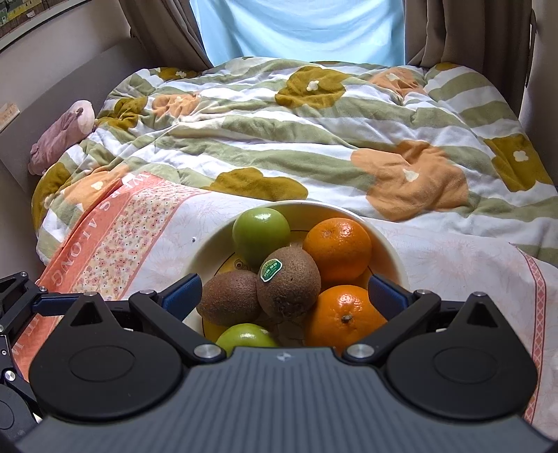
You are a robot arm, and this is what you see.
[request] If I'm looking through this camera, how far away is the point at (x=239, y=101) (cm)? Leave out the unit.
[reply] 88.6
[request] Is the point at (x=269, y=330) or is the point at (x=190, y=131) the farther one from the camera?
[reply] point at (x=190, y=131)
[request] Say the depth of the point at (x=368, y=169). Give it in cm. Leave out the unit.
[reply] 54.3
